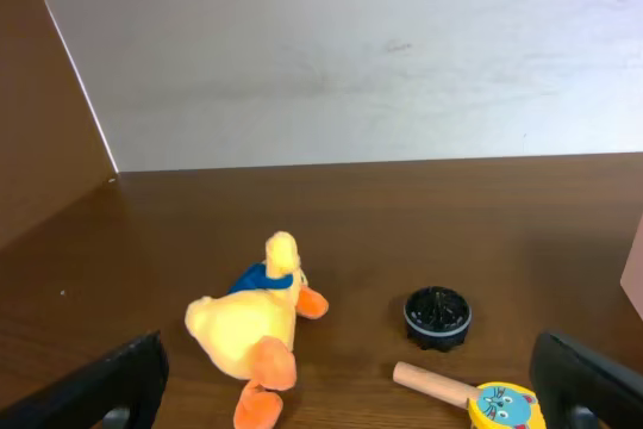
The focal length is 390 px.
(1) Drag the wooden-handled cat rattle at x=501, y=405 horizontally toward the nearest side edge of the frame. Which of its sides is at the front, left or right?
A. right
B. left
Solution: A
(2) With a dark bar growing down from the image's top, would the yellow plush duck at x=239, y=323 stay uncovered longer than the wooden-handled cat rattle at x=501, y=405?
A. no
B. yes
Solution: A
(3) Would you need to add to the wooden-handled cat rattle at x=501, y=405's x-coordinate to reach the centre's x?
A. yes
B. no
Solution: B
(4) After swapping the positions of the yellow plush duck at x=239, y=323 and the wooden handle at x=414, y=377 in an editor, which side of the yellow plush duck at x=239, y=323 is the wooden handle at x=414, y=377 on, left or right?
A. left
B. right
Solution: A
